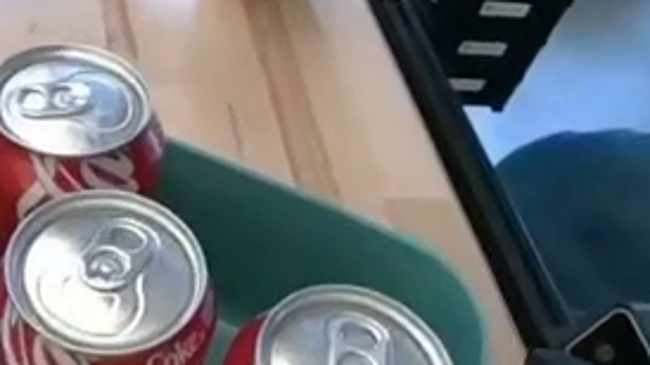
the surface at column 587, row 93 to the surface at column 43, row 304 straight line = 220.0 centimeters
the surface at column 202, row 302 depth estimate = 20.0 centimeters
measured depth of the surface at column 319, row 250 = 32.5 centimeters
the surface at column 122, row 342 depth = 18.4 centimeters
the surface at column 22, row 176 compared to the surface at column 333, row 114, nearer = The surface at column 22, row 176
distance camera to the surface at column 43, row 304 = 18.5 centimeters
